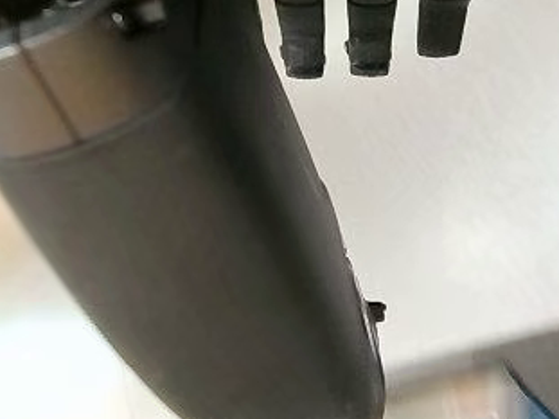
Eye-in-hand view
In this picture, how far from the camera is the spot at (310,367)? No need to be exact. 8 cm
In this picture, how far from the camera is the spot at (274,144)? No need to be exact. 7 cm
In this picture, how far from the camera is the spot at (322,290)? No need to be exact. 8 cm
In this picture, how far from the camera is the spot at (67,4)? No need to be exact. 5 cm
